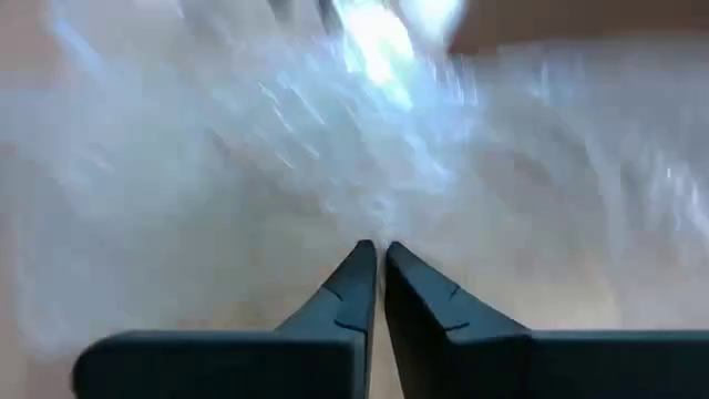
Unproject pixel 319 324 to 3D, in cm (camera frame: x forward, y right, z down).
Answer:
(6.0, -0.6, 2.1)

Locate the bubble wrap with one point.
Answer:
(373, 222)

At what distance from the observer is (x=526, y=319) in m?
0.21

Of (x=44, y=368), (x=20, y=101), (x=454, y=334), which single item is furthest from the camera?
(x=20, y=101)

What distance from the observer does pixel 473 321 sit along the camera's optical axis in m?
0.06

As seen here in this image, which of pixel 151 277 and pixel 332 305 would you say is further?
pixel 151 277

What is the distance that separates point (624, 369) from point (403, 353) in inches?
1.98

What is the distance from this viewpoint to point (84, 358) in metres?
0.03

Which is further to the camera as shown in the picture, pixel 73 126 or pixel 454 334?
pixel 73 126

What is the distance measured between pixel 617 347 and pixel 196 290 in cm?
18.3

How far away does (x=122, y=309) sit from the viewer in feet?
0.55

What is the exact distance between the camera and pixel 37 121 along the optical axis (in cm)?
19.9

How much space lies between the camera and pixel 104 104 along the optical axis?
0.710 ft

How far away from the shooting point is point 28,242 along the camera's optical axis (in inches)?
6.62

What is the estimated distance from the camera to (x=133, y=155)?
20.6 cm

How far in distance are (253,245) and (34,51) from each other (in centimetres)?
18.5

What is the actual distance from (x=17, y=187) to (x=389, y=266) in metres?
0.20

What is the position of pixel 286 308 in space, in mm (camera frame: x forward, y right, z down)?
(189, -37, 57)
